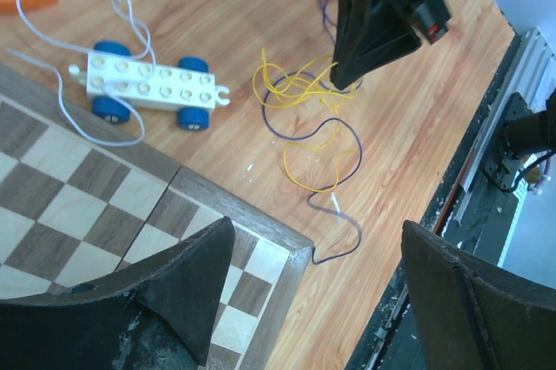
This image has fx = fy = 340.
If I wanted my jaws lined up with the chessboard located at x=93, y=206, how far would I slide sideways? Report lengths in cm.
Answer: Just about 16.3 cm left.
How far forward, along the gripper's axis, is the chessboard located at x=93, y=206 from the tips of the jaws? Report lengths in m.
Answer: 0.060 m ahead.
